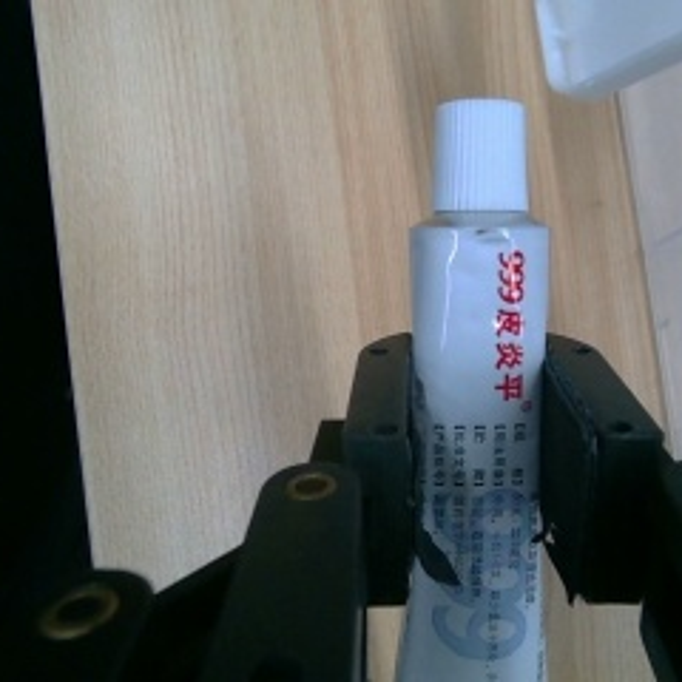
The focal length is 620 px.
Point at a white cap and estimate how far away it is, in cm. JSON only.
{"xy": [478, 177], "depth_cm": 9.1}
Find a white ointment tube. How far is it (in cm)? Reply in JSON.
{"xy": [478, 248], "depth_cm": 8.7}
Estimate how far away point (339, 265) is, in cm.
18.2
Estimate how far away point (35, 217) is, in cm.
17.7
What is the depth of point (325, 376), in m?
0.179
